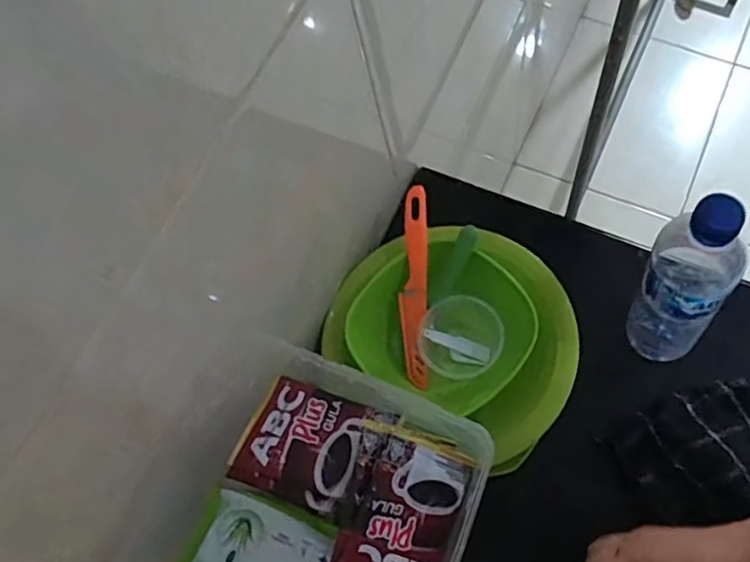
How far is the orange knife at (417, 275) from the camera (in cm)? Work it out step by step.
Edge pixels: (414, 184), (414, 386)
Actual size across the view ≈ 18.4 cm
Apparent size = 386 - 184 = 202 px
Focal length ≈ 620 px
Depth = focal length × actual size / apparent size = 620 × 18.4 / 202 = 56.5 cm
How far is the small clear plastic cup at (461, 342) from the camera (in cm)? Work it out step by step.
Edge pixels: (419, 338), (505, 338)
Actual size across the view ≈ 7.9 cm
Apparent size = 505 - 419 = 86 px
Depth = focal length × actual size / apparent size = 620 × 7.9 / 86 = 57.0 cm
